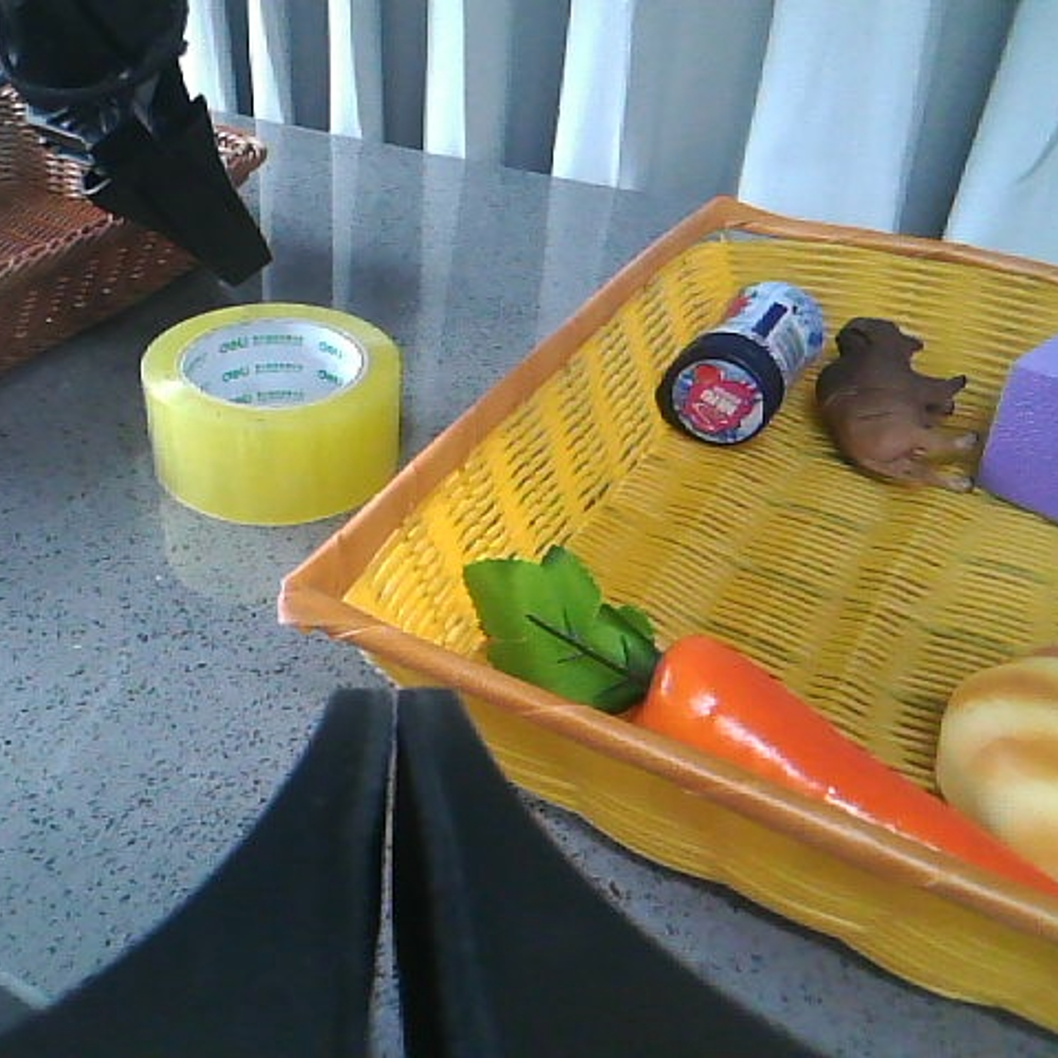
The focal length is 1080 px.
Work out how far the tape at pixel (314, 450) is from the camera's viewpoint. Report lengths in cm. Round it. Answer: 44 cm
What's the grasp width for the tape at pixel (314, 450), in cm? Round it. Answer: 11 cm
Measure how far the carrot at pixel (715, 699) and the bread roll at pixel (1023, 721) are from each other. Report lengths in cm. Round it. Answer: 9 cm
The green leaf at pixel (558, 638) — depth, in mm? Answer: 324 mm
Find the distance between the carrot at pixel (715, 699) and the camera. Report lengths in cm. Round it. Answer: 30 cm
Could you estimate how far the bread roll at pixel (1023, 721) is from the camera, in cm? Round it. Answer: 31 cm
